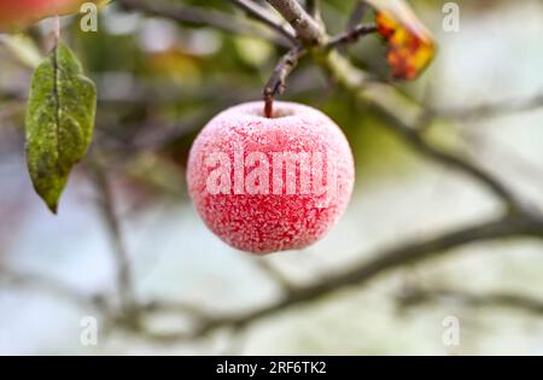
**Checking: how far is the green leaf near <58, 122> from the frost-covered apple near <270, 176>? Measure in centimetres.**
approx. 8.9 cm

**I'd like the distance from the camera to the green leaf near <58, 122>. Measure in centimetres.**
approx. 46.7 cm

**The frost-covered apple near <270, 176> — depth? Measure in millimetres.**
approx. 470 mm

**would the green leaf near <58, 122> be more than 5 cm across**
no

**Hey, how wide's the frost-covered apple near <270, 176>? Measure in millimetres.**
approx. 69 mm

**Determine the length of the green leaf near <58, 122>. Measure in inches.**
approx. 2.6 in

